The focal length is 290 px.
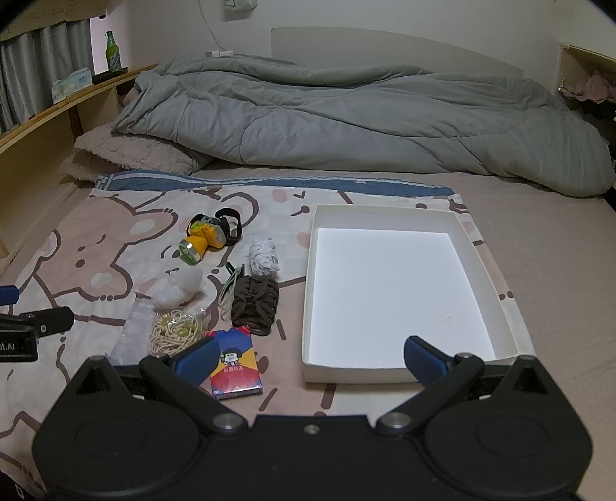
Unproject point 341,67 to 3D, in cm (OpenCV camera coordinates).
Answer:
(10.0, -74.2, 87.6)

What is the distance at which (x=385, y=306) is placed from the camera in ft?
1.364

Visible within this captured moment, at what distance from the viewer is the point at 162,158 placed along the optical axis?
2.239ft

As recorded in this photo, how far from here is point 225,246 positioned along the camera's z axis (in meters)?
0.525

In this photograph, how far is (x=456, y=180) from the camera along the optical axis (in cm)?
72.3

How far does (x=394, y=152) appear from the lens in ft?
2.373

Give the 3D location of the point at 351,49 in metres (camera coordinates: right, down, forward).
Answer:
(0.156, -0.924, 0.951)

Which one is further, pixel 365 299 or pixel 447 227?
pixel 447 227

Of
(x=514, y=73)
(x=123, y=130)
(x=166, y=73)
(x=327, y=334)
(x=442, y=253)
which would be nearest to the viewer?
(x=327, y=334)

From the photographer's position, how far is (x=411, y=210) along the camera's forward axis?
52.1 centimetres

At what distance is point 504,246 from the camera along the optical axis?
20.76 inches

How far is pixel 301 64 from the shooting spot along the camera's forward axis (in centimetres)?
101.7

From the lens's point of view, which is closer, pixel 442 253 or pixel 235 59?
pixel 442 253

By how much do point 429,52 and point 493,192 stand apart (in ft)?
2.457

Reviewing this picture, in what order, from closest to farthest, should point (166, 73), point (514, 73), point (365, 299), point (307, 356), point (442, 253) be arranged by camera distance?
1. point (307, 356)
2. point (365, 299)
3. point (442, 253)
4. point (166, 73)
5. point (514, 73)

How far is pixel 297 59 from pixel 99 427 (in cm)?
133.5

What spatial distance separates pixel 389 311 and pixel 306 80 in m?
0.866

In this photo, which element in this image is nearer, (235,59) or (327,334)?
(327,334)

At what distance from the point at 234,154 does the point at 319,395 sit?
67.2 centimetres

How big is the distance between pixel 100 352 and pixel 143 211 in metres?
0.379

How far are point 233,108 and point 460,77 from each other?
85.5 centimetres

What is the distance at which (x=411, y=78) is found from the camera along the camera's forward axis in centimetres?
87.3

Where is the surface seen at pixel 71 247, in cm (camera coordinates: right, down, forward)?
(-56.0, -4.6, 48.6)
